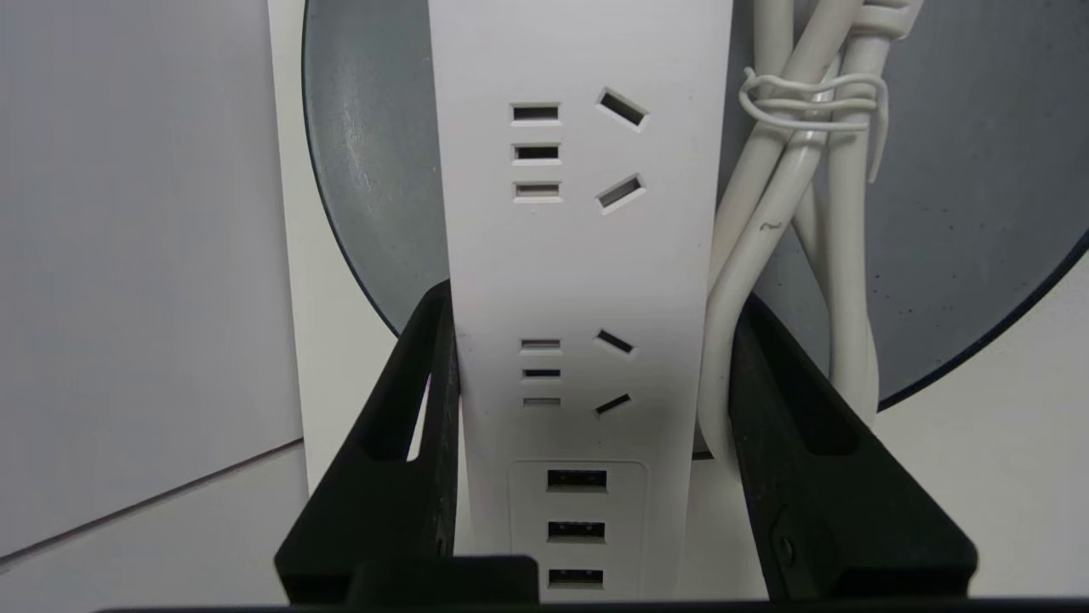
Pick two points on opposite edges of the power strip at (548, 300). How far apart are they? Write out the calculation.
True size ≈ 4.6 cm
Edges: (453, 300), (704, 300)
Apparent size = 704 − 453 = 251 px
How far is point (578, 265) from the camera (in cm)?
9.8
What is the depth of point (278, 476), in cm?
24.5
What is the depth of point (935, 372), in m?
0.143
